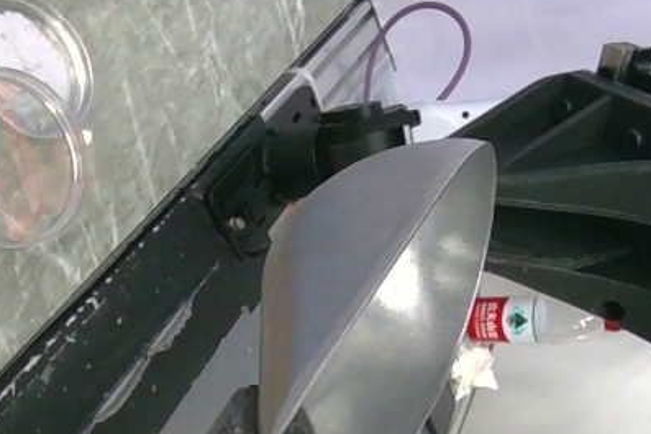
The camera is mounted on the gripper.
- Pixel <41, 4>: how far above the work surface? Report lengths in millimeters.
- It's 0 mm up.
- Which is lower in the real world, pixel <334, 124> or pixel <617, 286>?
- Pixel <334, 124> is lower.
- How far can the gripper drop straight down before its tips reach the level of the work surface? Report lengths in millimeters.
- The drop is 306 mm.
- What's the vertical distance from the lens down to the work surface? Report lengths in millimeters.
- It's 396 mm up.
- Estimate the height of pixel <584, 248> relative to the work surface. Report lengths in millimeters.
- It's 341 mm up.
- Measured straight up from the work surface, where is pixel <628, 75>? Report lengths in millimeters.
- Its height is 352 mm.
